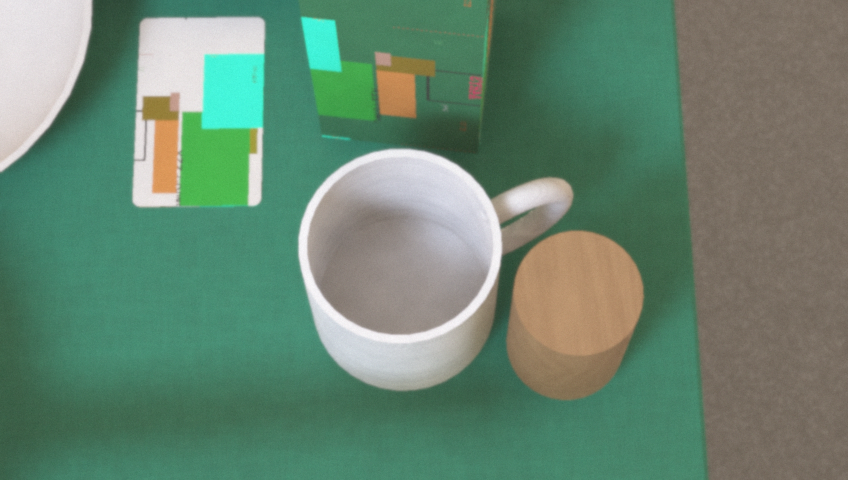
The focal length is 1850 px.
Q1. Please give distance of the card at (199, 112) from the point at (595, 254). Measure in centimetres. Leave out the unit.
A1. 19.8

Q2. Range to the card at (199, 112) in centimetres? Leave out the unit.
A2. 79.0

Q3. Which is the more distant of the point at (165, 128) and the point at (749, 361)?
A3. point at (749, 361)

